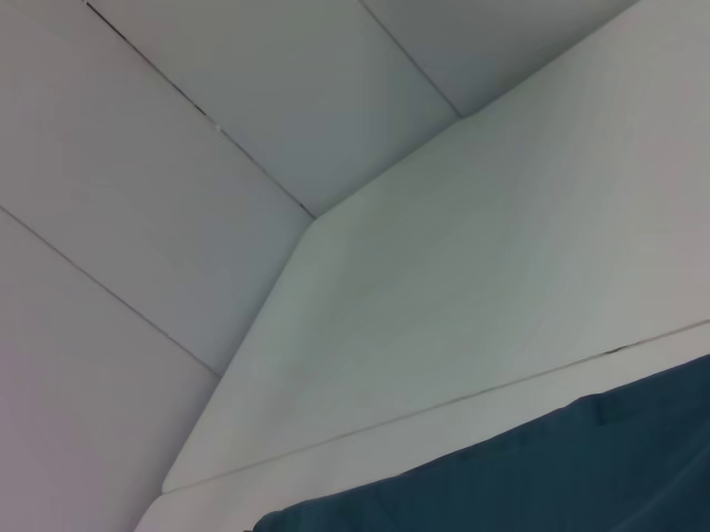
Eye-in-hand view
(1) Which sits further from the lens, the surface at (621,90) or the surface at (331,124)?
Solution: surface at (331,124)
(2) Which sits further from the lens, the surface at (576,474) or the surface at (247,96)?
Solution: surface at (247,96)
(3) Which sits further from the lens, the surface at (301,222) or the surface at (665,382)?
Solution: surface at (301,222)
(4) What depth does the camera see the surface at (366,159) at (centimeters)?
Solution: 108.3
